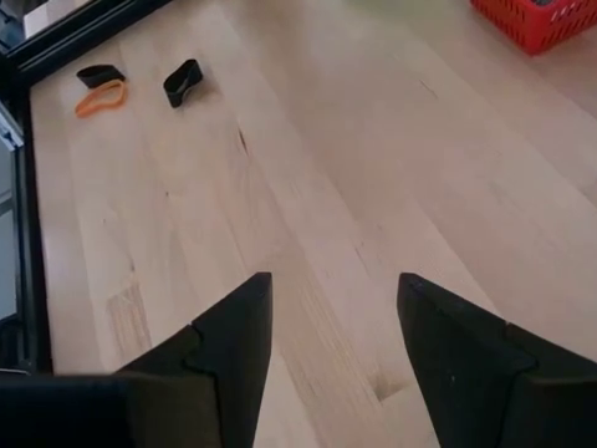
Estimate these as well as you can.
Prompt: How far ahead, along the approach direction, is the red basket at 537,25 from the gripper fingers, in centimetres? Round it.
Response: ~24 cm

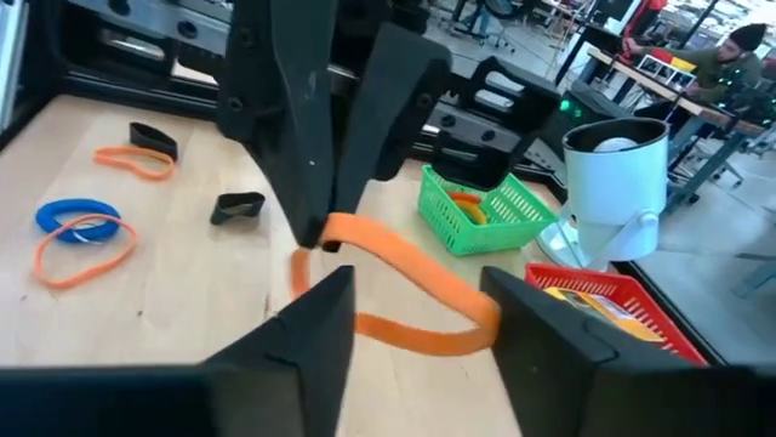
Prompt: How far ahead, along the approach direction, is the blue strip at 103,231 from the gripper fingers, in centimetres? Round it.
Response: ~19 cm

